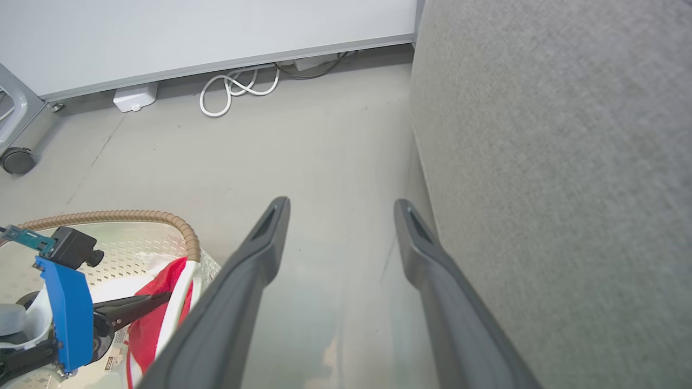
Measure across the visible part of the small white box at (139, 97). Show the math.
Actual span ~ 10.1 cm
Endpoints: (114, 102), (156, 94)
Apparent span = sqrt((156 - 114)**2 + (102 - 94)**2) = 43 px
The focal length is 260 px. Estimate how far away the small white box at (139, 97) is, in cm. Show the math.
Distance from the camera = focal length * actual span / apparent span = 260 * 10.1 / 43 = 61.1 cm
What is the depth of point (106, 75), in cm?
58.6
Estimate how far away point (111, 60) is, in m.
0.559
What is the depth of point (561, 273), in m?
0.103
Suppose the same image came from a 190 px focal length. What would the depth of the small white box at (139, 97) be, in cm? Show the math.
Distance from the camera = focal length * actual span / apparent span = 190 * 10.1 / 43 = 44.6 cm
